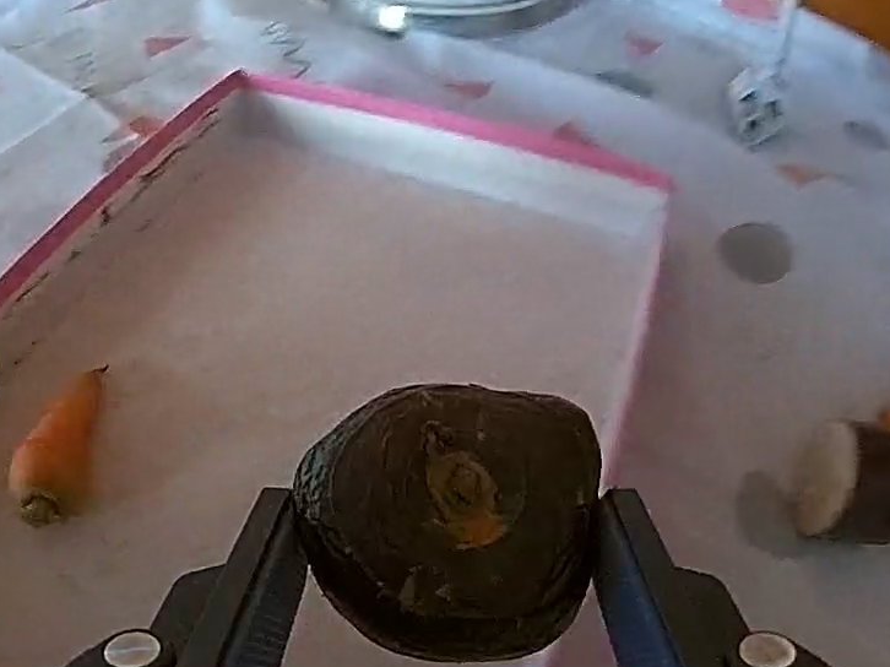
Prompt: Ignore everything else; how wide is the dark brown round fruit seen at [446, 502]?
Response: approx. 4.4 centimetres

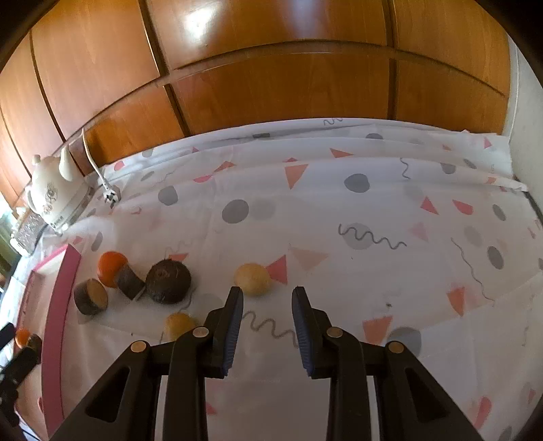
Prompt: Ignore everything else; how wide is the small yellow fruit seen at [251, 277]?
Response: approx. 2.7 centimetres

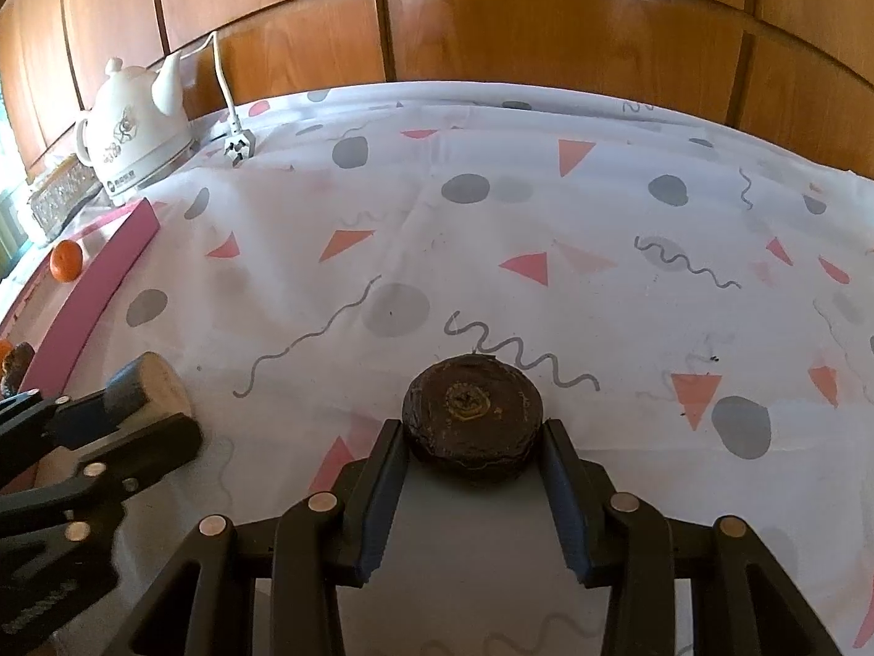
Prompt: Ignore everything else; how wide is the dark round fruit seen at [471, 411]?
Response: approx. 4.1 centimetres

